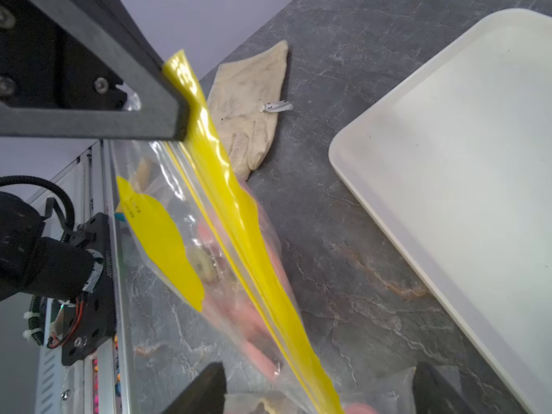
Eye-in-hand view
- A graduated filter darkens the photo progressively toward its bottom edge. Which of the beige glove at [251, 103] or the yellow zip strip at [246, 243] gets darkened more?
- The yellow zip strip
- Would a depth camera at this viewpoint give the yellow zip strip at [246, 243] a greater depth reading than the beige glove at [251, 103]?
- No
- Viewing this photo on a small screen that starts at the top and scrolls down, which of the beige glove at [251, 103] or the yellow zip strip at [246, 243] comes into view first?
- The beige glove
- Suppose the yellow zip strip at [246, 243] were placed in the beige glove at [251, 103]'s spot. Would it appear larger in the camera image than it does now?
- No
